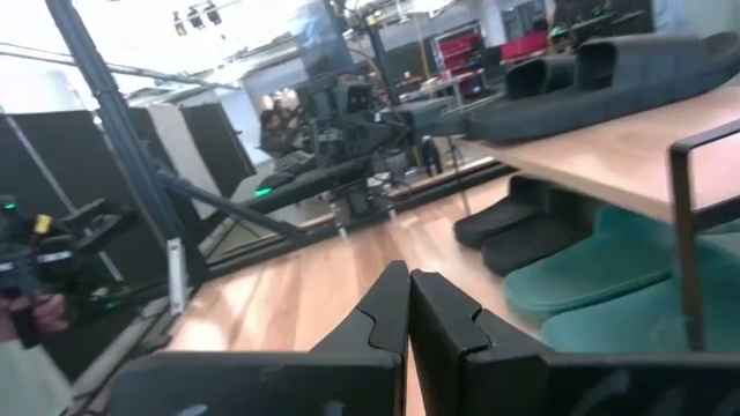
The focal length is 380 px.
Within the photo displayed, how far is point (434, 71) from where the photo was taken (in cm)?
510.0

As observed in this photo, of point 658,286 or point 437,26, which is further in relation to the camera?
point 437,26

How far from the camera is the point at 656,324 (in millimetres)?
271

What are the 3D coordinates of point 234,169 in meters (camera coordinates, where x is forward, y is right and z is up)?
(4.715, -1.708, 0.504)

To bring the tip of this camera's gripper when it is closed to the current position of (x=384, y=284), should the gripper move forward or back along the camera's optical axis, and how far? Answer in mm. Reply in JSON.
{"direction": "back", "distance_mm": 22}

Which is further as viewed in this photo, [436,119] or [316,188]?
[316,188]

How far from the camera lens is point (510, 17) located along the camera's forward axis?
15.944 ft

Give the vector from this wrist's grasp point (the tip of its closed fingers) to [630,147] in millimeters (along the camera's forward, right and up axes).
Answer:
(163, 180, 64)

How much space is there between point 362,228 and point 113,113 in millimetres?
498

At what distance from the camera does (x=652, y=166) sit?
0.23 metres

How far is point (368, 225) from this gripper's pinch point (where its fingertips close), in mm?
658

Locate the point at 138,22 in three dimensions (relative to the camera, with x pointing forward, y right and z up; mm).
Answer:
(3856, -2407, 1942)

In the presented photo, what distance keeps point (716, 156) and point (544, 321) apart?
0.584 ft

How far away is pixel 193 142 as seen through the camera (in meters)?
4.17

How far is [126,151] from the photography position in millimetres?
683

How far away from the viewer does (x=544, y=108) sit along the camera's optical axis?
362 mm

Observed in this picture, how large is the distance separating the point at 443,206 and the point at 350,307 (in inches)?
12.67

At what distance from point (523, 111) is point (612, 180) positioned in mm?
157

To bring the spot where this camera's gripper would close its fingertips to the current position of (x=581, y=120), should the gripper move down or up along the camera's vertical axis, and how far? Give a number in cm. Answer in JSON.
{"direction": "up", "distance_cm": 10.3}

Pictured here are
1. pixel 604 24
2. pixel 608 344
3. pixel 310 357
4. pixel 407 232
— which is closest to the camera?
pixel 310 357

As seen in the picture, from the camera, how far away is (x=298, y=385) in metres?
0.04

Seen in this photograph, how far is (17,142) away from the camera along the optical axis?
247.3 centimetres

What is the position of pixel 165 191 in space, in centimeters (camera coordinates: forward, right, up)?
(72.8, -39.8, 3.5)

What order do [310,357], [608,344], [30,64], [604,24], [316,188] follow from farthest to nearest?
1. [604,24]
2. [30,64]
3. [316,188]
4. [608,344]
5. [310,357]

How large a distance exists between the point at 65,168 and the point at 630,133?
135.54 inches

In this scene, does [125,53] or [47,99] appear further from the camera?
[125,53]

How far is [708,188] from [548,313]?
17.1cm
